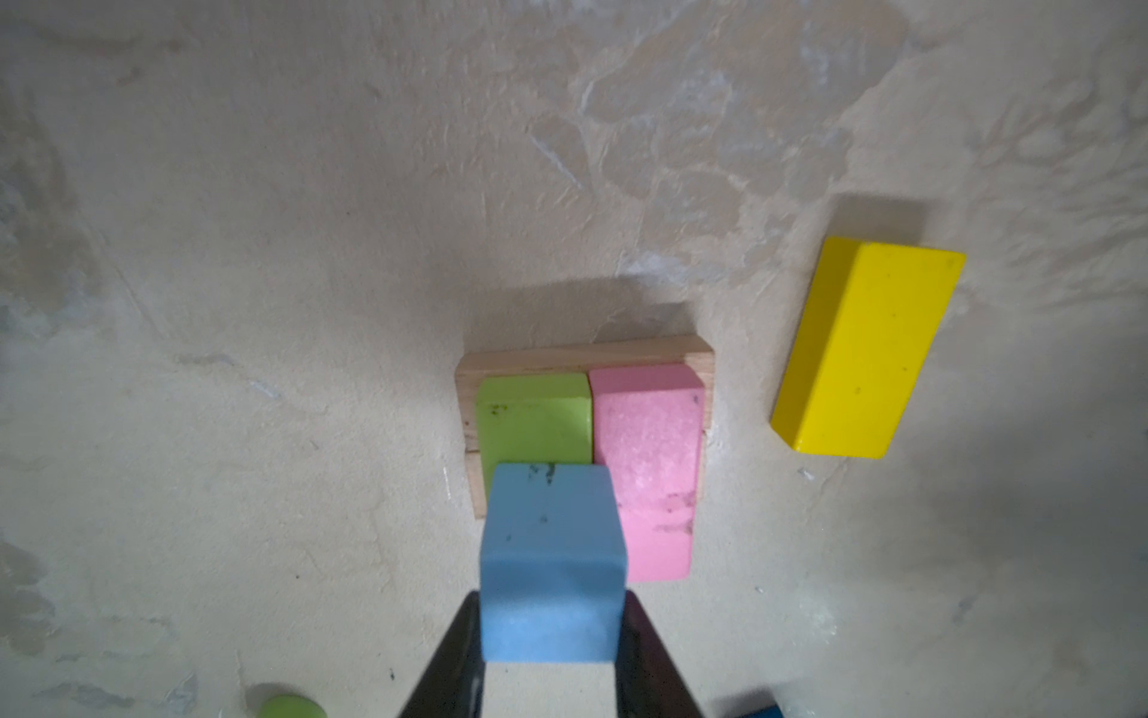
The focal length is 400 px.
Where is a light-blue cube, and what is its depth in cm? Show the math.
Pixel: (552, 596)
Endpoints: (480, 563), (626, 563)
Size in pixels = 626 - 480 = 146 px
Physical size ≈ 2.9 cm
Depth = focal length * physical size / size in pixels = 400 * 2.9 / 146 = 7.9 cm
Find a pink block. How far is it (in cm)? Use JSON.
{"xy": [647, 399], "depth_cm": 10.1}
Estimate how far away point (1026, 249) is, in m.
0.121
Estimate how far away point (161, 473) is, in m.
0.141
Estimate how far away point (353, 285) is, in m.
0.121
